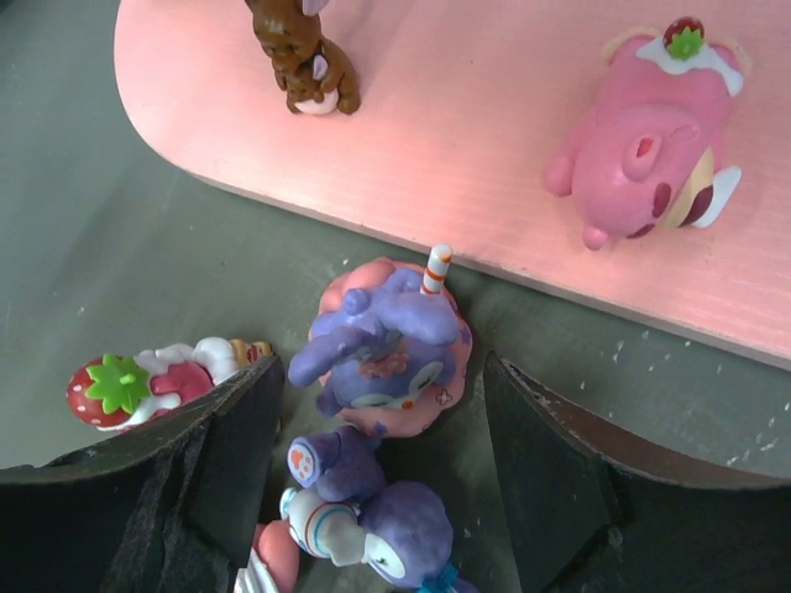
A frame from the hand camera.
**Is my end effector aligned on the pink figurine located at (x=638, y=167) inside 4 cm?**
no

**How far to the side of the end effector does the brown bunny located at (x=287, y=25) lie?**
left by 2.9 cm

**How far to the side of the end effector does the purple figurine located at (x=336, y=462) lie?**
left by 1.5 cm

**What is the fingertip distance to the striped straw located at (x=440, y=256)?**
~3.9 cm

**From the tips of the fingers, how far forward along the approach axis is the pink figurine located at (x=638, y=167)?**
~1.2 cm

